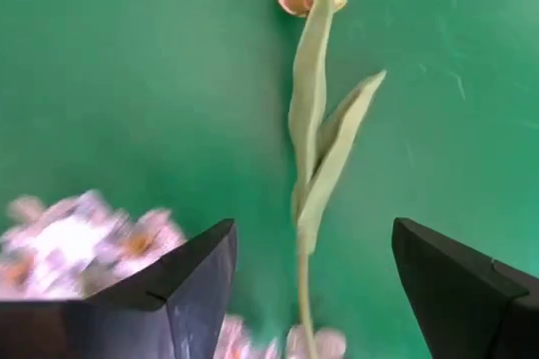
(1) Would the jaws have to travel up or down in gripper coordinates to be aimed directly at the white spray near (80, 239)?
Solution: down
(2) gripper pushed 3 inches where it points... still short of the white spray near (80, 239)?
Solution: no
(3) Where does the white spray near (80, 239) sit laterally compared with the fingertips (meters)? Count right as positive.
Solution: -0.105
